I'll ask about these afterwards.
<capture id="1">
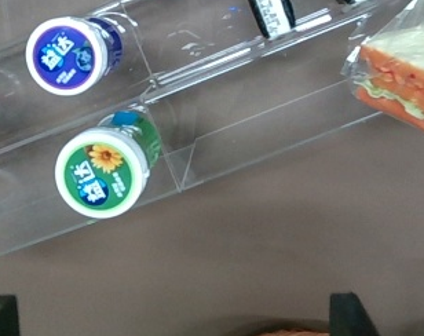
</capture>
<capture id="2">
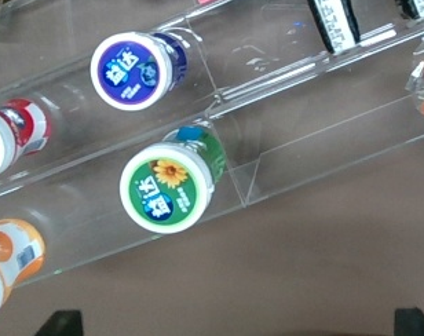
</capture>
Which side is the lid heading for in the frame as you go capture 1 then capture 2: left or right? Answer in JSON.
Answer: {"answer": "right"}
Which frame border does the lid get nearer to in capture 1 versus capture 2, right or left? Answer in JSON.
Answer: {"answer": "left"}
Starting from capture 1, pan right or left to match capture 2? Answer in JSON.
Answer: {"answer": "left"}
